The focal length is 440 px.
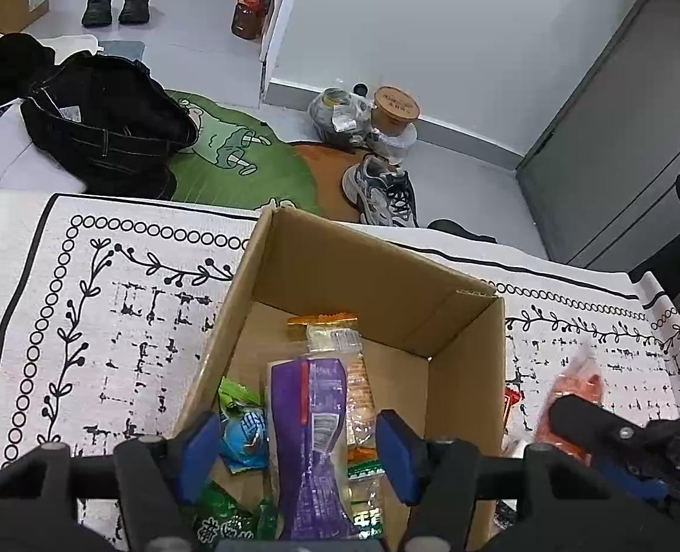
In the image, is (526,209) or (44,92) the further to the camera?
(526,209)

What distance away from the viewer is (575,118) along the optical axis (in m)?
1.222

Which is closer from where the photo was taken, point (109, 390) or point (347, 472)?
point (347, 472)

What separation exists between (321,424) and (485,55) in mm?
1265

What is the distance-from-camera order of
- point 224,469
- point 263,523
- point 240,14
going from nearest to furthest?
point 263,523 → point 224,469 → point 240,14

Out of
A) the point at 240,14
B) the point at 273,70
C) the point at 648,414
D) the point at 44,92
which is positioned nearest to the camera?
the point at 648,414

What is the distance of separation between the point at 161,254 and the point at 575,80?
139.6cm

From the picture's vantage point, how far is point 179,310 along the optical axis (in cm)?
28.9

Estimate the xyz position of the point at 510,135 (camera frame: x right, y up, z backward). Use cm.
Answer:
(58.7, 48.8, -138.5)

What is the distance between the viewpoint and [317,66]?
3.888 ft

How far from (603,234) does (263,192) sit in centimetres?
93.1

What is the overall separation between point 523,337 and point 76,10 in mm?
1886

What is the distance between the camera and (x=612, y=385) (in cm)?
37.8

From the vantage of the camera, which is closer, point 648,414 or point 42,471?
point 42,471

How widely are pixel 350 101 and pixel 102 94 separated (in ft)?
2.058

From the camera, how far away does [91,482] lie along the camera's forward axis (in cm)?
7.8

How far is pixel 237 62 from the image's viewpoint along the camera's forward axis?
4.322 feet

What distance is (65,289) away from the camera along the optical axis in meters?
0.271

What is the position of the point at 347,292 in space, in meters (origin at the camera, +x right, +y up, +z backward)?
(0.005, -0.010, -0.287)

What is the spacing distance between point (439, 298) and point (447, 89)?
1170mm

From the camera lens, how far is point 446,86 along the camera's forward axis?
124.2 centimetres

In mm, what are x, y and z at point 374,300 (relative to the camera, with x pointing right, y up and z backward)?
(22, -16, -288)

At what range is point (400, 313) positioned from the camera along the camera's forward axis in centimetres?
29.2
